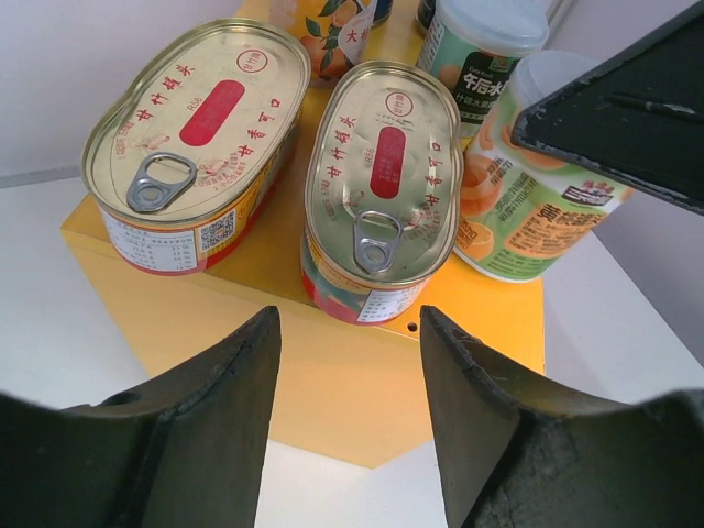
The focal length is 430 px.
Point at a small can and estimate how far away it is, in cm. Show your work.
Location: (529, 204)
Edges: (479, 131), (611, 212)
Span in the image = √((611 - 479)² + (212 - 131)²) = 155 px
Real span ≈ 6.6 cm
Distance from the camera = focal length · real span / span in the image = 430 · 6.6 / 155 = 18.3 cm
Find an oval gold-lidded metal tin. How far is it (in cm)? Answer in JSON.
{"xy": [182, 162], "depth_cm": 17.8}
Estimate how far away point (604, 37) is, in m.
0.73
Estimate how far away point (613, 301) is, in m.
0.70
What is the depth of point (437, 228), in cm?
18.7
